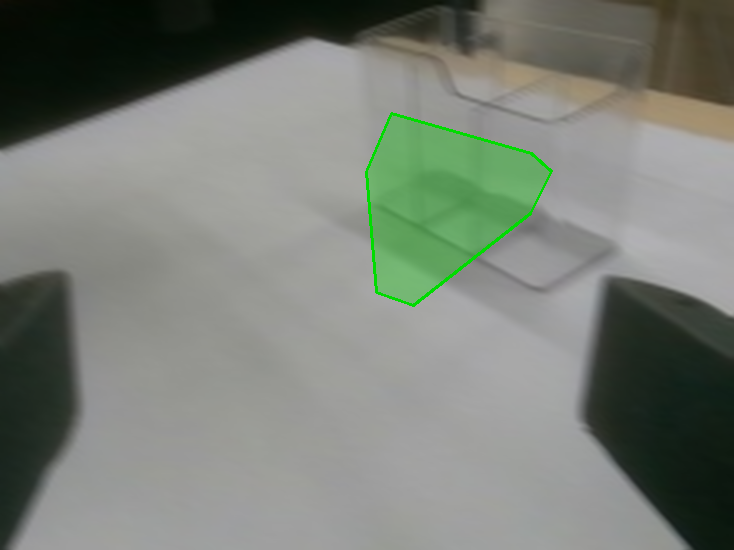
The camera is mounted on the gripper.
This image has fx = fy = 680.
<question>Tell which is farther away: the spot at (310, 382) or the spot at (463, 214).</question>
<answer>the spot at (463, 214)</answer>
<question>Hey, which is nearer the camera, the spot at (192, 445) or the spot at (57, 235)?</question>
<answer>the spot at (192, 445)</answer>
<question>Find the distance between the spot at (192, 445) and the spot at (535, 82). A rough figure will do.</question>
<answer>9 inches</answer>
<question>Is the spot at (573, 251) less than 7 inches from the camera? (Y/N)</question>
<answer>N</answer>
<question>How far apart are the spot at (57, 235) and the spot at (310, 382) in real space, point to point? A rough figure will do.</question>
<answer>8 inches</answer>
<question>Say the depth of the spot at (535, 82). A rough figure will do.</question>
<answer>13 inches</answer>
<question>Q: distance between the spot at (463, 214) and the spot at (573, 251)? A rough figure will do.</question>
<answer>2 inches</answer>
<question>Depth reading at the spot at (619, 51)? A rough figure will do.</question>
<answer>12 inches</answer>
